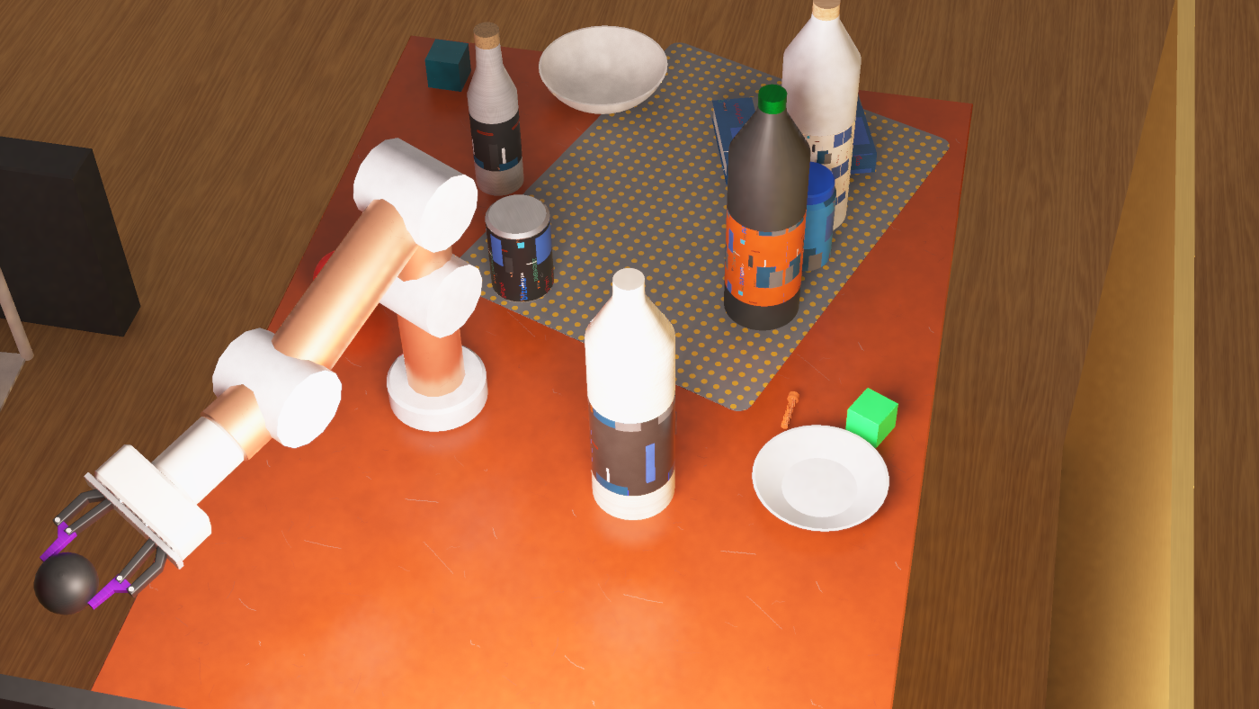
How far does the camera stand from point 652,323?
5.556 feet

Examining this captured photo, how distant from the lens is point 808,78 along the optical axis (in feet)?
6.53

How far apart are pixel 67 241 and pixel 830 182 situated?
4.480ft

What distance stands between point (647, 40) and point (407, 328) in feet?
2.20

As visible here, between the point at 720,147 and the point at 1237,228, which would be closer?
the point at 720,147

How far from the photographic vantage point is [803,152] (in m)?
1.89

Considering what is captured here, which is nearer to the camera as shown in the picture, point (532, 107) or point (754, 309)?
point (754, 309)

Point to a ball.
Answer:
(66,583)

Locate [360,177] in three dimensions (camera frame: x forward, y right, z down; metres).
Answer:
(1.761, -0.266, -0.175)

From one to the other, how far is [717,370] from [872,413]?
0.640 ft

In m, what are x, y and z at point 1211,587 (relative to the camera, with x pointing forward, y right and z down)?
(2.594, 0.848, 0.339)

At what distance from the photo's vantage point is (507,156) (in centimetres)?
217.5

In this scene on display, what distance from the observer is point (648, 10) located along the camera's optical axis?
3570 mm

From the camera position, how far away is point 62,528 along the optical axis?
1641 mm

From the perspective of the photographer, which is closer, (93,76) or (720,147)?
(720,147)

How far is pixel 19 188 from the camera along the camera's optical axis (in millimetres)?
2755

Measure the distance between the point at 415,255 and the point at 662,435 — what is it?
30.6 centimetres

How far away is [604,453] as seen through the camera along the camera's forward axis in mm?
1803
